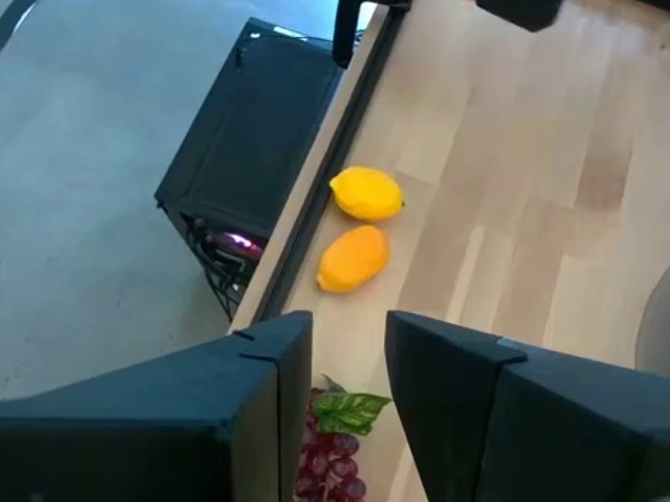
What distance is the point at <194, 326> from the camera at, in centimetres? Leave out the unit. 118.9
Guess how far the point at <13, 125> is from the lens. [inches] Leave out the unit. 52.2
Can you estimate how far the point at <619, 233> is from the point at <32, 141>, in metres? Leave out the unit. 1.488
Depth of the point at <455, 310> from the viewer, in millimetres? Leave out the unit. 449
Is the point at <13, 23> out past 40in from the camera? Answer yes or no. Yes
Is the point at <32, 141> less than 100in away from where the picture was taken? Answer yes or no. Yes
